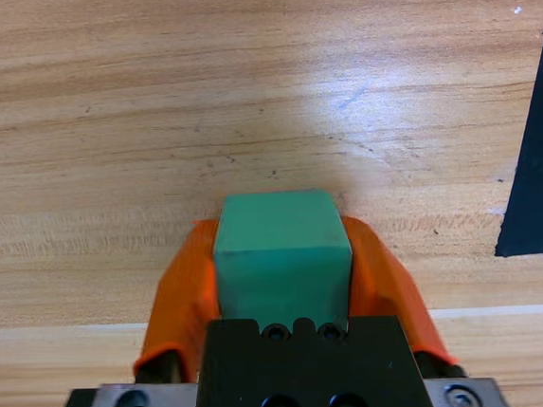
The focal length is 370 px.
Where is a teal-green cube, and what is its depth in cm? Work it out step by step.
Position in the image: (282, 250)
Endpoints: (215, 262), (351, 257)
Span in pixels = sqrt((351 - 215)^2 + (262 - 257)^2) = 136 px
True span: about 3.9 cm
Distance = focal length * true span / span in pixels = 370 * 3.9 / 136 = 10.6 cm
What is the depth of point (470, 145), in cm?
13.2
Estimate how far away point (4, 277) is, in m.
0.167
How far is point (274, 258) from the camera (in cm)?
10.7
